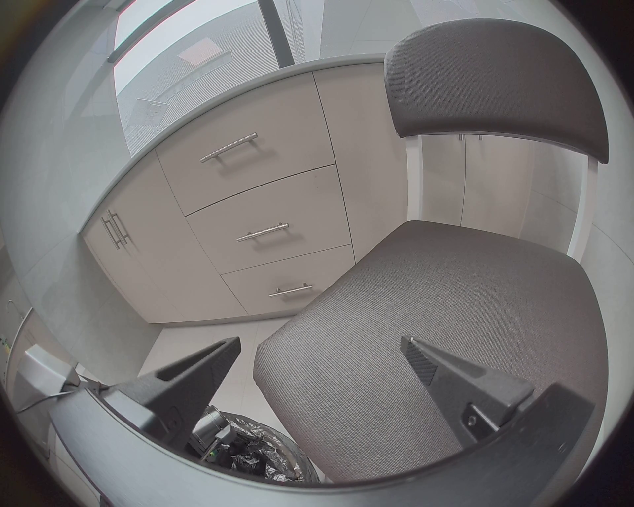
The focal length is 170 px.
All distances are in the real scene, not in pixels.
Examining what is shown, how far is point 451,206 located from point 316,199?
0.405m

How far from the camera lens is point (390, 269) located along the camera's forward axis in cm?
20.0

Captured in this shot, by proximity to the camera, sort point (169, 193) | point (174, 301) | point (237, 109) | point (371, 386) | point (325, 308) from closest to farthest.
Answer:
1. point (371, 386)
2. point (325, 308)
3. point (237, 109)
4. point (169, 193)
5. point (174, 301)

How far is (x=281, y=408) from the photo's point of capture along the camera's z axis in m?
0.103

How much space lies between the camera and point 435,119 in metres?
0.192

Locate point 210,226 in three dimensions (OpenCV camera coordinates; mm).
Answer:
(-308, -78, 442)

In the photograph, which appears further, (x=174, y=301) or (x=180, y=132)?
(x=174, y=301)

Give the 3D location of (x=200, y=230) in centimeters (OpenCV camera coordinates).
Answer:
(-34.8, -7.1, 44.5)

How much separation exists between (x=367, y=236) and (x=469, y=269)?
33.0cm

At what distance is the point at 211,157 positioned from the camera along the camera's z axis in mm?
321

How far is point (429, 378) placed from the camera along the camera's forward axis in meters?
0.061

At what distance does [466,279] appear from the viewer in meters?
0.148

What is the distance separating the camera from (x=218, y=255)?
1.633 ft

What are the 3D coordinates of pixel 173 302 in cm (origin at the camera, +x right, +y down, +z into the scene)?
(-66.1, 22.5, 62.1)

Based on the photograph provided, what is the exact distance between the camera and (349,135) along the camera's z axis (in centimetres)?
33.5

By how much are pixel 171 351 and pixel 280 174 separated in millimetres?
1060

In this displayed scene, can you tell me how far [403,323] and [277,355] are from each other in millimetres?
118

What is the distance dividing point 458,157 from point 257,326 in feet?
3.243

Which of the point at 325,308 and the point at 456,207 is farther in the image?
the point at 456,207

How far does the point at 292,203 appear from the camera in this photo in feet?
1.377

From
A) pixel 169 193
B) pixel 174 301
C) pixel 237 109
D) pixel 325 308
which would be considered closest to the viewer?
pixel 325 308

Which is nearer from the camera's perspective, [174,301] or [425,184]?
[425,184]

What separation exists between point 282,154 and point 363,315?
37.1 centimetres
